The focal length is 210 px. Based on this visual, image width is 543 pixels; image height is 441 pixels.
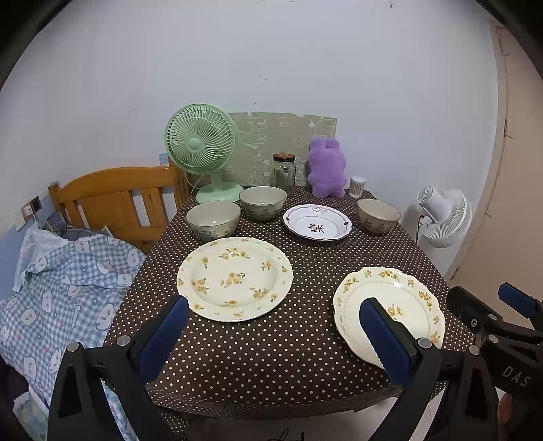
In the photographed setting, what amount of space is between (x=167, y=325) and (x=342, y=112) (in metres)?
0.802

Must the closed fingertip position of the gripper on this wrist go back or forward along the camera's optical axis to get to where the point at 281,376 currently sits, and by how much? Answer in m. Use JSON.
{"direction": "forward", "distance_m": 0.105}

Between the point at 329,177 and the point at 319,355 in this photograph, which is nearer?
the point at 319,355

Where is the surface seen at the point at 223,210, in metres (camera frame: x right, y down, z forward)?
(-0.122, -0.062, 0.499)

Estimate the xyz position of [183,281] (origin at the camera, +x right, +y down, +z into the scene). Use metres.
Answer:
(-0.154, 0.077, 0.330)

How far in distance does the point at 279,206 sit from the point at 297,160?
0.321m

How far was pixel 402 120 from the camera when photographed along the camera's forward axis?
0.636 meters

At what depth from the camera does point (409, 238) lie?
1.684 ft

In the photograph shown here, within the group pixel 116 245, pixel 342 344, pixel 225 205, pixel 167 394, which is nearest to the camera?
pixel 167 394

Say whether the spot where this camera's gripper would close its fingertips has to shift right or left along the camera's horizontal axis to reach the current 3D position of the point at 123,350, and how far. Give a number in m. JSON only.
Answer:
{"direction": "left", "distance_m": 0.058}

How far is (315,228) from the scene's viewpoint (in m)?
0.528

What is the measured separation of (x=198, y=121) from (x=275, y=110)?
30.2 centimetres

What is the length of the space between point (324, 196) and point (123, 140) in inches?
33.13

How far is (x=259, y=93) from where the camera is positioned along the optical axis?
0.597 m

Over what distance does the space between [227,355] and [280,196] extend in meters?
0.422

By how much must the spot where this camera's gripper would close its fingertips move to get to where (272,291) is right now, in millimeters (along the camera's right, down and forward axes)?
(-1, 53, 191)

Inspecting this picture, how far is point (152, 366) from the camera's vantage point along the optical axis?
63 mm

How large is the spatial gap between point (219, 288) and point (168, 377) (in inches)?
7.18

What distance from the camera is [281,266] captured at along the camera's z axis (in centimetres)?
37.0

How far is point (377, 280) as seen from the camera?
0.356m

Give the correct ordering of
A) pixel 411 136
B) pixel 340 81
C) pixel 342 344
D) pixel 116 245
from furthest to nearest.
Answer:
pixel 116 245 > pixel 411 136 > pixel 340 81 > pixel 342 344

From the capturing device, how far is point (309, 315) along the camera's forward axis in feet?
1.051

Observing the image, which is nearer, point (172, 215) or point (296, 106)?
point (296, 106)

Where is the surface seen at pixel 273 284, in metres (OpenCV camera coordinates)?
(-0.001, 0.081, 0.345)

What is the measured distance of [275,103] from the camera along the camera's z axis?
62.1 centimetres

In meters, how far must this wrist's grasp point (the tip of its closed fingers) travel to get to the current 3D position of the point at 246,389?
0.189
